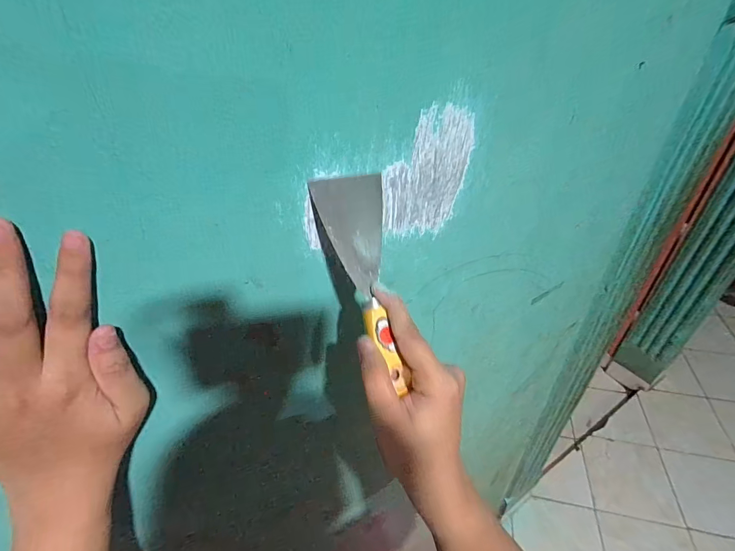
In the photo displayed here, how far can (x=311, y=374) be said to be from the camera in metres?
0.36

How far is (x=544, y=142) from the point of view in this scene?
37.7 cm

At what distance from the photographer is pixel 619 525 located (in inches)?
50.27

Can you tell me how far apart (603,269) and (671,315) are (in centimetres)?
120.6

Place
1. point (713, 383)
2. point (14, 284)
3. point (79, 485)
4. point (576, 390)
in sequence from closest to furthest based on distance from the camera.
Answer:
point (14, 284), point (79, 485), point (576, 390), point (713, 383)

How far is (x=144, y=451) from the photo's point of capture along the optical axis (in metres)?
0.30

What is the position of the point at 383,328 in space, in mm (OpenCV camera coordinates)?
(11, 38, 268)

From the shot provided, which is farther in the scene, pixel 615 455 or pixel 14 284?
pixel 615 455

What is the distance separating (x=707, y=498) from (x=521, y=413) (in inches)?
41.05

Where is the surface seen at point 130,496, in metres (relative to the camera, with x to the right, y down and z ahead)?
(-0.197, 0.184, 0.311)

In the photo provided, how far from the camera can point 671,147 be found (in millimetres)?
518

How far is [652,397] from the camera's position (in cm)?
160.1

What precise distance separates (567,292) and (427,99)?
47.4cm

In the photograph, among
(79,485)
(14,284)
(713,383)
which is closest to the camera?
(14,284)

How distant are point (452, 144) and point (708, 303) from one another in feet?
5.60

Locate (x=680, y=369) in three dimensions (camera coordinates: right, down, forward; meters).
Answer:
(1.378, 0.415, 1.646)

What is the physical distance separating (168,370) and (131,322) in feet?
0.17

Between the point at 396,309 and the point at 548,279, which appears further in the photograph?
the point at 548,279

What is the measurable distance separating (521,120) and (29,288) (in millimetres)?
371

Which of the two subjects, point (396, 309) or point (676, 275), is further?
point (676, 275)

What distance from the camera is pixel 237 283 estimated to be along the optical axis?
0.874 ft

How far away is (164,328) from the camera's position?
0.829 feet

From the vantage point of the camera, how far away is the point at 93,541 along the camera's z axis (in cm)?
23.0
